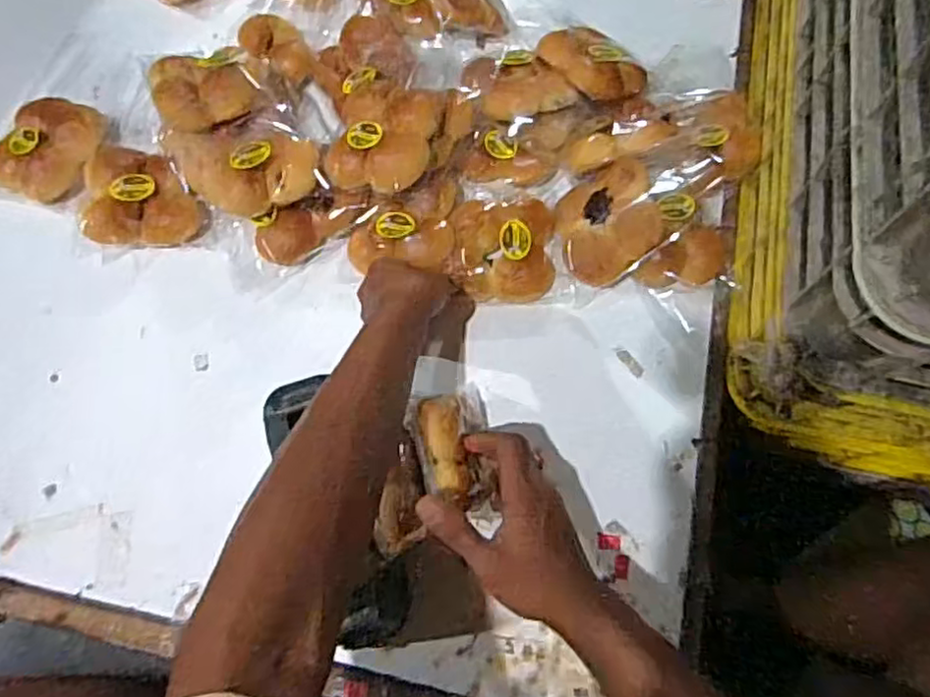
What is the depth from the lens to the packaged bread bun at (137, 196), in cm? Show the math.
Edge pixels: (80, 216), (209, 215)
Physical size across the view ~ 13.2 cm
Size in pixels = sqrt((209 - 80)**2 + (216 - 215)**2) = 129 px
Focal length ~ 670 px
Distance from the camera = focal length * physical size / size in pixels = 670 * 13.2 / 129 = 68.6 cm
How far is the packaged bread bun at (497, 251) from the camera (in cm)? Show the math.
Edge pixels: (514, 199), (514, 304)
Physical size across the view ~ 10.8 cm
Size in pixels = 304 - 199 = 105 px
Distance from the camera = focal length * physical size / size in pixels = 670 * 10.8 / 105 = 68.9 cm
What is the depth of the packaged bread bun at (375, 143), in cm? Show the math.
Edge pixels: (324, 154), (432, 154)
Physical size across the view ~ 10.9 cm
Size in pixels = 432 - 324 = 108 px
Distance from the camera = focal length * physical size / size in pixels = 670 * 10.9 / 108 = 67.6 cm
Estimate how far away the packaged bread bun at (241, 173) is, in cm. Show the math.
Edge pixels: (174, 166), (319, 153)
Physical size across the view ~ 14.6 cm
Size in pixels = sqrt((319 - 174)**2 + (166 - 153)**2) = 146 px
Distance from the camera = focal length * physical size / size in pixels = 670 * 14.6 / 146 = 67.0 cm
